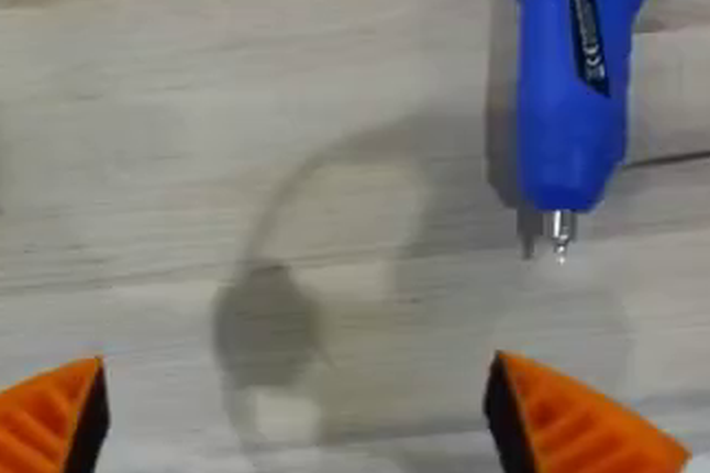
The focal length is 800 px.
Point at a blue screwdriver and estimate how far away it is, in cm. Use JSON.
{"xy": [579, 75], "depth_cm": 33.1}
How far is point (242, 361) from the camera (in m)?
0.400
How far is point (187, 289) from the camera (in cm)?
39.7
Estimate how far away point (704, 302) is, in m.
0.383
